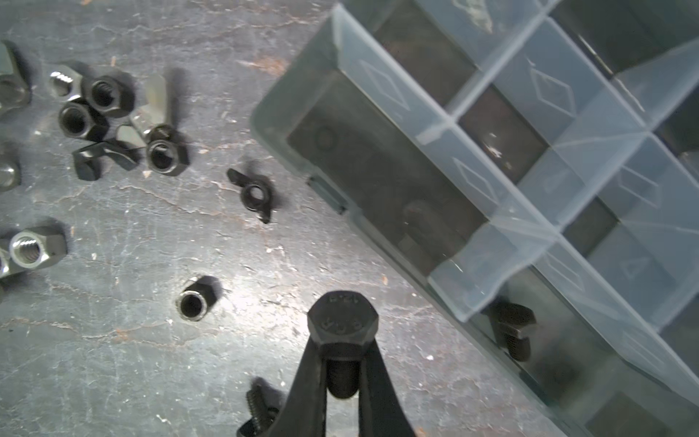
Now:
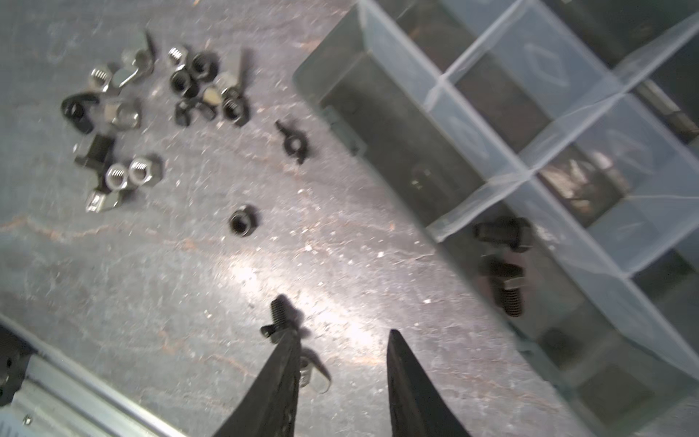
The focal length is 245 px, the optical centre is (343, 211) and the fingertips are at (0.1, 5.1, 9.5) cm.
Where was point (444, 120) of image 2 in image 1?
[444, 159]
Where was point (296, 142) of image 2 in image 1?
[257, 191]
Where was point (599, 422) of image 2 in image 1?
out of view
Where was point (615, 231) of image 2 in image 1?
[621, 266]
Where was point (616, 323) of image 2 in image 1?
[618, 350]
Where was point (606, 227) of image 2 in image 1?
[609, 259]
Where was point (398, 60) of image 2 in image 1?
[386, 87]
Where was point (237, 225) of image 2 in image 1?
[190, 305]
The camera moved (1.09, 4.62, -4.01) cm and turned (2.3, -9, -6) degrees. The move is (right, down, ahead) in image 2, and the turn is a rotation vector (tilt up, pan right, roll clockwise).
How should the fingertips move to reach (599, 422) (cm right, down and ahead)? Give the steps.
Same point in image 1: out of view, so can't triangulate
Depth: about 15.7 cm
Right of the camera: about 16.4 cm
Down from the camera: about 12.6 cm
From the fingertips = (right, down, depth) - fingertips = (16.4, 12.6, 15.7) - (0.1, 5.1, 9.5) = (16.3, 7.5, 6.2) cm
Between the fingers? no
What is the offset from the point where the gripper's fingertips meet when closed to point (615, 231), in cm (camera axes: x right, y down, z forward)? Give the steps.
Same point in image 1: (621, 266)
Lens distortion: small
Without the rotation = (621, 266) rotated by (-2.3, 9, 6) degrees = (724, 329)
Disparity in x = 724 - 615 = 109 px
Pixels from centre = 724 - 343 = 381 px
Depth = (focal length * move right - pixels from centre * move ahead) / disparity = (245 * 1.09 - 381 * (-4.01)) / 109 = (267.05 - (-1527.81)) / 109 = 1794.86 / 109 = 16.5 cm
Right of the camera = (x - centre x) * depth / focal length = (615 - 343) * 16.5 / 245 = 18.3 cm
Down from the camera = (y - centre y) * depth / focal length = (231 - 211) * 16.5 / 245 = 1.3 cm
From the fingertips = (right, down, depth) - fingertips = (18.3, 1.3, 16.5) - (0.1, 5.1, 9.5) = (18.2, -3.8, 7.0) cm
Between the fingers? no
